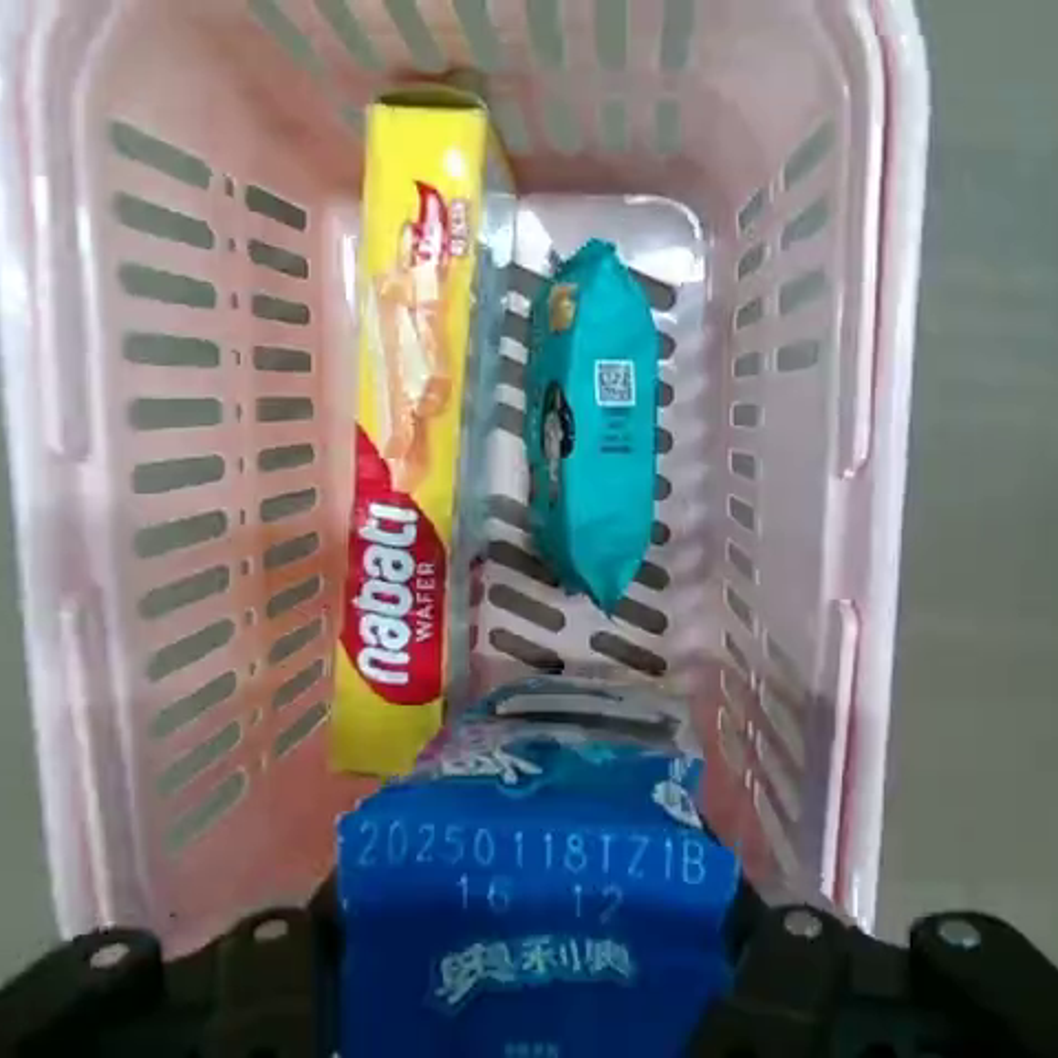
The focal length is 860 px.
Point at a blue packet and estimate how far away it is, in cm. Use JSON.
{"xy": [536, 887], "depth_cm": 11.6}
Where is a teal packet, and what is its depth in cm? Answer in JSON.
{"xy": [589, 380], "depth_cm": 28.3}
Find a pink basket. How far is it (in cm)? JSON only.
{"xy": [175, 144], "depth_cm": 22.5}
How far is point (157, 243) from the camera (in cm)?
22.0
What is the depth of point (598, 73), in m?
0.236
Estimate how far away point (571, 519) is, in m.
0.289
